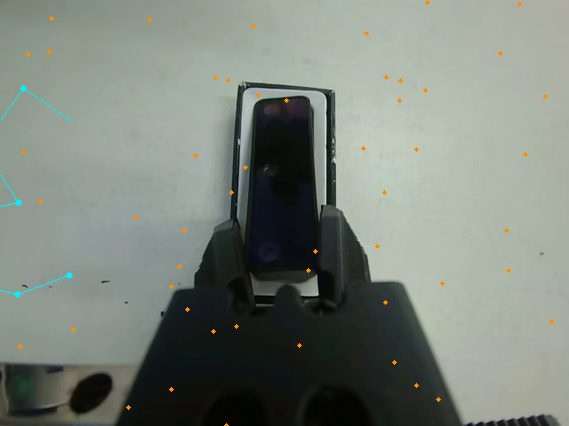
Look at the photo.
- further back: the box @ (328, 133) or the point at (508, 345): The point at (508, 345).
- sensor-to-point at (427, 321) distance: 150mm.
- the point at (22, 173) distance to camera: 133mm.
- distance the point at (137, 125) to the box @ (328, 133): 105mm.
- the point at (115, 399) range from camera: 120mm.
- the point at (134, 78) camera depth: 149mm.
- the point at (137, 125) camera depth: 145mm.
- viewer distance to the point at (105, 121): 143mm.
